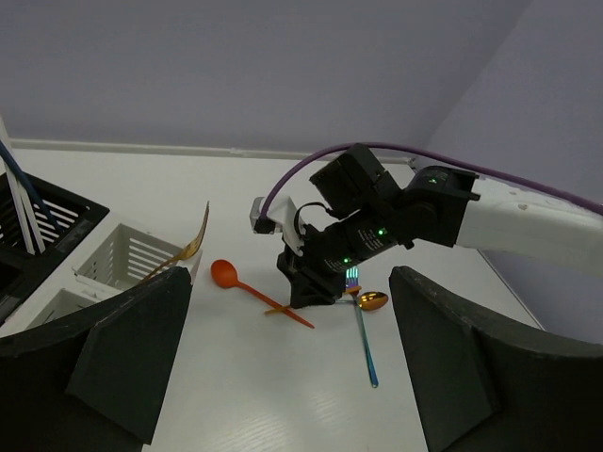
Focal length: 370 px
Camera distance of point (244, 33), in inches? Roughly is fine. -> About 24 in.
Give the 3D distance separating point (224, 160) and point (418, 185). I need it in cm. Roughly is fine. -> About 47 cm.
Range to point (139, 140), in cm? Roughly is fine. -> About 69 cm.
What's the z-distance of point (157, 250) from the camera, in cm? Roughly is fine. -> About 40 cm.
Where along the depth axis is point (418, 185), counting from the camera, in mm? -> About 358 mm.
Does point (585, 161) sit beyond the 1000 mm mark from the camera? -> No.
